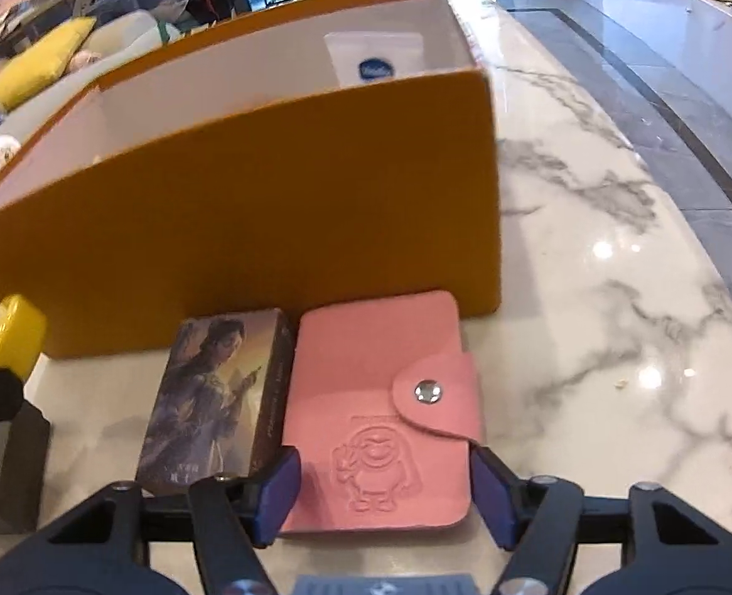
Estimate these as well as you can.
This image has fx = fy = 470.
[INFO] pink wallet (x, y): 382,417
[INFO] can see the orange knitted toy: NO
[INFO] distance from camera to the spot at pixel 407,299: 20.3 cm
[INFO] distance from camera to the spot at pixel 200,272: 20.1 cm
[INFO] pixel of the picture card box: 212,393
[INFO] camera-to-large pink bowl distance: Not in the image
